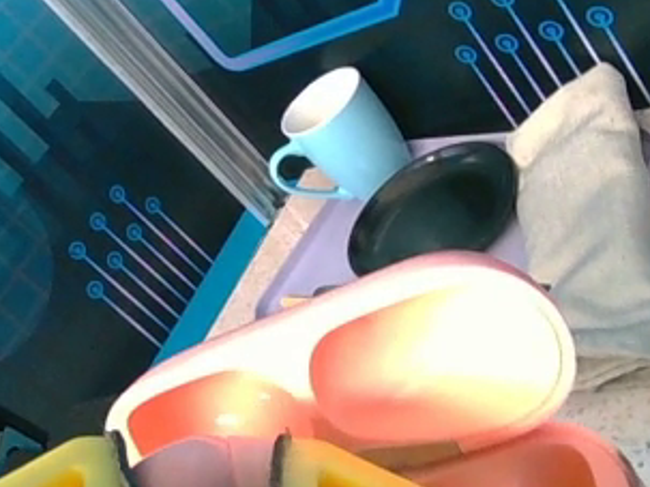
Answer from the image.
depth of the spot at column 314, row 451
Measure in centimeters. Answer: 8.9 centimeters
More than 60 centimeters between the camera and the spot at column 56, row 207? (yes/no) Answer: yes
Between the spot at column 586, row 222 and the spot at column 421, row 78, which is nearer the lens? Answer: the spot at column 586, row 222
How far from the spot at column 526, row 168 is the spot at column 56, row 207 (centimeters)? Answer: 43.0 centimeters
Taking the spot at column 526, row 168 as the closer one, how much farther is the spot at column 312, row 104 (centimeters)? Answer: 11.1 centimeters
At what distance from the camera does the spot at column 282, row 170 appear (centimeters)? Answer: 91.7 centimeters
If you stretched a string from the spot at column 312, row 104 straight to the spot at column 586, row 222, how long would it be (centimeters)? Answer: 28.7 centimeters
